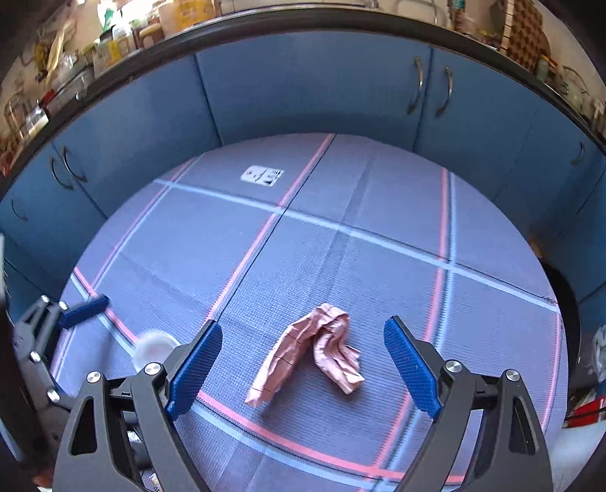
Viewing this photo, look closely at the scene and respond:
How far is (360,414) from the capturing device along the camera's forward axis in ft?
0.38

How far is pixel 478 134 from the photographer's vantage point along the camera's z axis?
1.162ft

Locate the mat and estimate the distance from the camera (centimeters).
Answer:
[341,246], 18.2 centimeters

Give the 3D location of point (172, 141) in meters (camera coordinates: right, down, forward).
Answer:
(-0.233, -0.206, 0.332)

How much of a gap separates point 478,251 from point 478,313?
61mm

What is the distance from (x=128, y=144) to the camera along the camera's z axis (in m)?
0.30

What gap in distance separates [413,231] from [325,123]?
0.890 feet

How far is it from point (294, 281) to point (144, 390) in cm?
12.6

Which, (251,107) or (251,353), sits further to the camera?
(251,107)

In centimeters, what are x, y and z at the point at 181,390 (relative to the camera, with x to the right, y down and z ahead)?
(-4.4, 4.8, 6.6)

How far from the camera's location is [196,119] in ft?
1.01

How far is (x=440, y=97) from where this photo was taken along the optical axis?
295 mm

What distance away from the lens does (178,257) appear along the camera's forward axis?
0.19 meters

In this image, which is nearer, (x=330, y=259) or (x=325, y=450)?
(x=325, y=450)

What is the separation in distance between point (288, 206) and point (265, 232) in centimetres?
3.4

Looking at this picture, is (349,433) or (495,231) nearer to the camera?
(349,433)

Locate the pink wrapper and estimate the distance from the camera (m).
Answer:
(333, 361), 0.122 m

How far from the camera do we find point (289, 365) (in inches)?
4.73

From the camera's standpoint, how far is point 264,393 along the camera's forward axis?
0.349 feet
